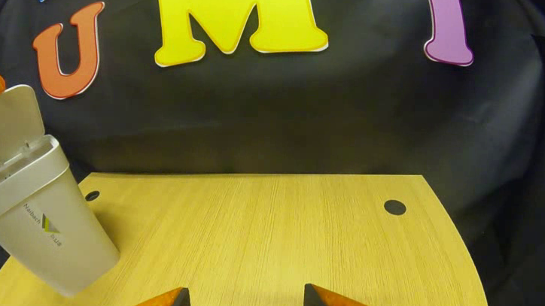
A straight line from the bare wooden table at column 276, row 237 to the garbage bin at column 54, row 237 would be 41 centimeters long.
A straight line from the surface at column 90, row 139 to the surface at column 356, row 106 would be 73 centimeters long.
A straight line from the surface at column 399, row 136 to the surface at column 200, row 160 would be 51 centimeters long.
